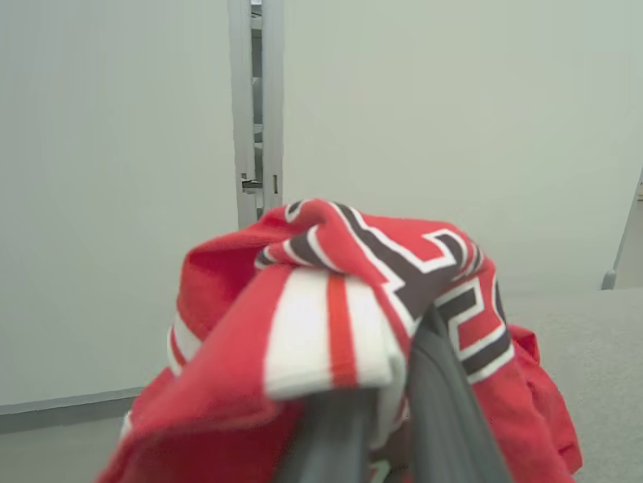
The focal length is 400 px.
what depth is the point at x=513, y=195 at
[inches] 34 inches
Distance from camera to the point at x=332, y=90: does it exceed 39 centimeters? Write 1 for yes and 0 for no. 1
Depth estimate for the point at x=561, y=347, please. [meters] 0.47 meters
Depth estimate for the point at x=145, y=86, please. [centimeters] 66 centimeters
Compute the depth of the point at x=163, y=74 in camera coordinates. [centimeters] 66 centimeters
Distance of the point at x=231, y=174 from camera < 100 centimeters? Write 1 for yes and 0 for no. 1
